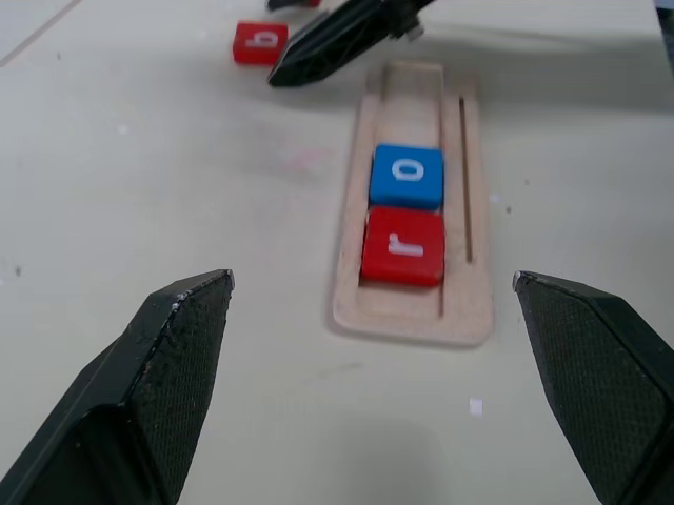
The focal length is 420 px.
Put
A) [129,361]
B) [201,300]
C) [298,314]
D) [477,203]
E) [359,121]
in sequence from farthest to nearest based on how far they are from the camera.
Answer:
[359,121], [477,203], [298,314], [201,300], [129,361]

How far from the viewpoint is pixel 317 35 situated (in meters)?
0.21

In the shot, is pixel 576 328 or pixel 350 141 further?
pixel 350 141

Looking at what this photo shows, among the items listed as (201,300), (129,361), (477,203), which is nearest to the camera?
(129,361)

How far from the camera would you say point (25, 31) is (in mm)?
241

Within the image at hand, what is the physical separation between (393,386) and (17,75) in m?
0.25

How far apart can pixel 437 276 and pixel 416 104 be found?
10.3 cm

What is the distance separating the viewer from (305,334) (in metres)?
0.14

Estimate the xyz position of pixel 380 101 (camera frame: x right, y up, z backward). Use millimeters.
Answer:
(23, 79, -211)

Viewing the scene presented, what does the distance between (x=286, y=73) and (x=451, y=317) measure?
6.03 inches

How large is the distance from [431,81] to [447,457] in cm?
18.4

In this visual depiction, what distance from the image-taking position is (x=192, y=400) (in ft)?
0.25

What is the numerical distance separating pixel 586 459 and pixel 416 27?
201mm

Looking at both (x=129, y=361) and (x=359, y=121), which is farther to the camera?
(x=359, y=121)

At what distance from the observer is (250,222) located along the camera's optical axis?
169mm

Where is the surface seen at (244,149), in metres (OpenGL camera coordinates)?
(-0.042, 0.049, -0.192)

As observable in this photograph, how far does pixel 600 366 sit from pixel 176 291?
7.6 cm

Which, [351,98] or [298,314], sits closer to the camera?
[298,314]

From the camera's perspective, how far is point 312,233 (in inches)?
6.57

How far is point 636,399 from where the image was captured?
0.200ft

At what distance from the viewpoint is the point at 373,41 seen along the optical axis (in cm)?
20.9

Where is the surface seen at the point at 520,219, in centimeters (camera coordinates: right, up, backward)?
(7.9, 1.5, -17.4)

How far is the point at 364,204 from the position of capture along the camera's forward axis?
17.4cm
